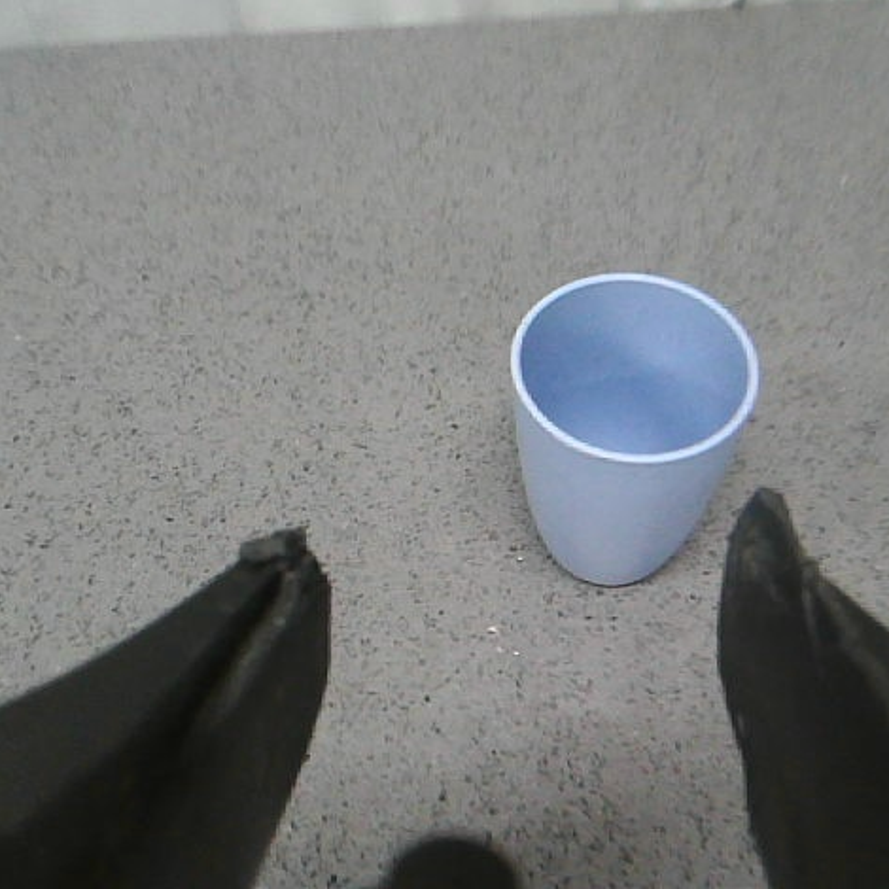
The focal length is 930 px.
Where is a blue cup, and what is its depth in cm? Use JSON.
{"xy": [638, 377], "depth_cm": 35.2}
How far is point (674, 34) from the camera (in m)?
0.62
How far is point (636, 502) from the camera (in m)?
0.29
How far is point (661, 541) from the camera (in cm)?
32.6
